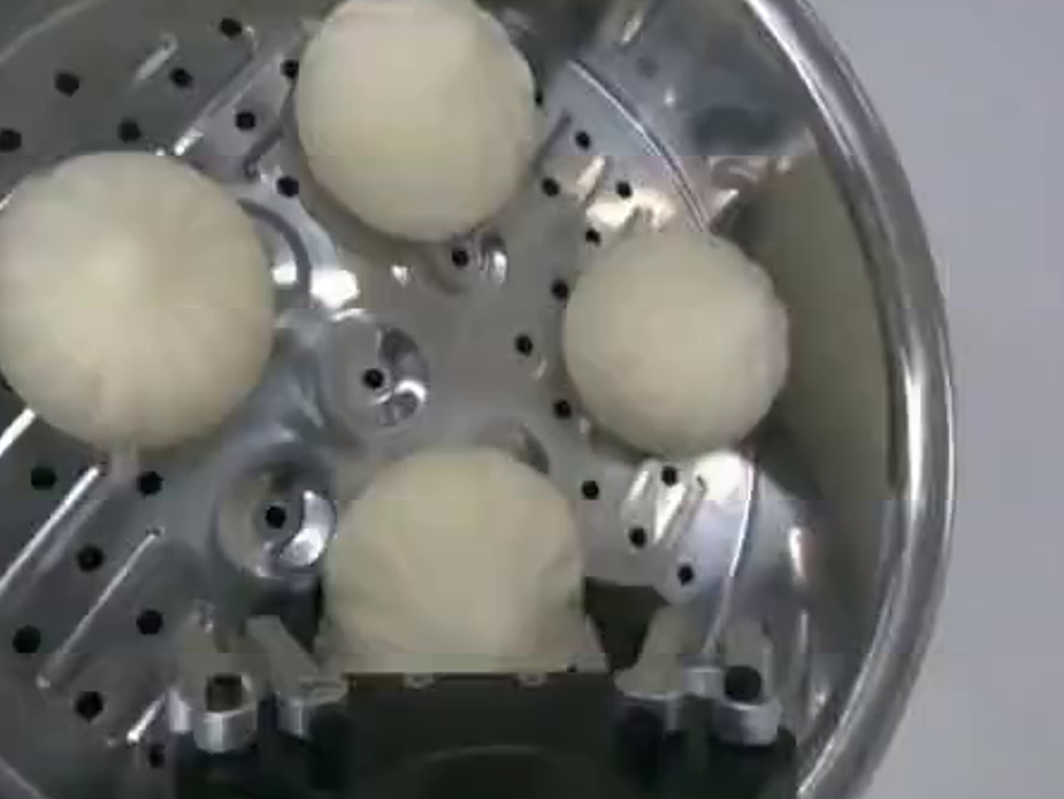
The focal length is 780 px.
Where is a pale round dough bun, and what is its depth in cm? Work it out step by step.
Pixel: (417, 84)
Endpoints: (321, 30), (514, 191)
Size in the image = √((514 - 321)² + (191 - 30)²) = 251 px
Physical size ≈ 7.0 cm
Distance from the camera = focal length × physical size / size in the image = 780 × 7.0 / 251 = 21.8 cm
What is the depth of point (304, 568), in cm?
22.3
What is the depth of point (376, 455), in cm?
23.4
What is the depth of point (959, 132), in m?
0.386
